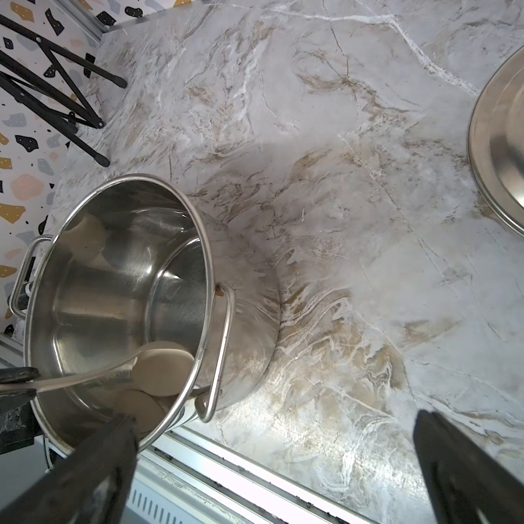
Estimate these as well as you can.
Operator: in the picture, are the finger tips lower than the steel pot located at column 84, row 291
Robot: yes
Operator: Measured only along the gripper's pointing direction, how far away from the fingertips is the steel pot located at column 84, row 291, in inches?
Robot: ~11.1 inches
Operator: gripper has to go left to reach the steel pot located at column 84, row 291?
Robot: yes
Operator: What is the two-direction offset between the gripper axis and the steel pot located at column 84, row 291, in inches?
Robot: 10.9 inches to the left / 5.1 inches down
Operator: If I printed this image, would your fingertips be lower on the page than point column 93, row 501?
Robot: no
